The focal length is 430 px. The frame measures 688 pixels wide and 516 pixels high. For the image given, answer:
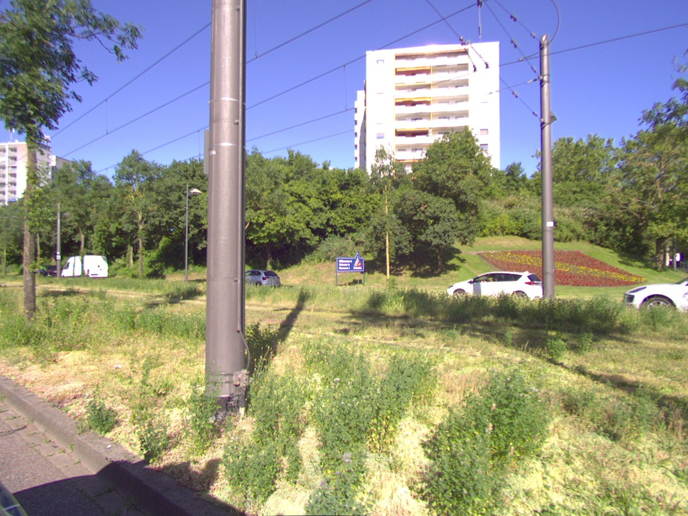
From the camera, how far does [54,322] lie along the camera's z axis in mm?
6482

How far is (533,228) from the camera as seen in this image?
3916cm

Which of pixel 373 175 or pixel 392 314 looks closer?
pixel 392 314

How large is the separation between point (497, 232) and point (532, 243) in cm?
303

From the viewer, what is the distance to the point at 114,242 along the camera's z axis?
5369 centimetres

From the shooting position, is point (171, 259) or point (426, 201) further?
point (171, 259)

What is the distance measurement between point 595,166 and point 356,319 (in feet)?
203

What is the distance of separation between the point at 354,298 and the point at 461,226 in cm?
1813

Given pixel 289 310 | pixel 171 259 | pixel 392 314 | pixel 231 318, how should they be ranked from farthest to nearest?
pixel 171 259 > pixel 289 310 > pixel 392 314 > pixel 231 318

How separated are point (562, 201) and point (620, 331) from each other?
132ft

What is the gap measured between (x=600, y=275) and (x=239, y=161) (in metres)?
33.1

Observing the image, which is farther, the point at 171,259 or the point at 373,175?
the point at 171,259

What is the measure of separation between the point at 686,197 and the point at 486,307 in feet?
99.0

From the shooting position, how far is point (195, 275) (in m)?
45.4

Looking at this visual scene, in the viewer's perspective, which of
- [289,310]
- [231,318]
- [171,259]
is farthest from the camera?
[171,259]

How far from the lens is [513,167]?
49382mm

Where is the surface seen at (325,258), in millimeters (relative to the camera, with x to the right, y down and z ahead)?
(-1715, 46, 38459)

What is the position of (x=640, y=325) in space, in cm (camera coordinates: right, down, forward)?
(590, 130, 897)

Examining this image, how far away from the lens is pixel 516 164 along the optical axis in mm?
49784

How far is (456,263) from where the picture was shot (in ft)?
113

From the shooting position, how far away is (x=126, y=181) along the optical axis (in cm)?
2883

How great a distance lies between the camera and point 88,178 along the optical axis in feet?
114

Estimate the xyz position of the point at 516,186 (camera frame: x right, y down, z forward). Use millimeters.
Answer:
(18889, -7643, 48539)
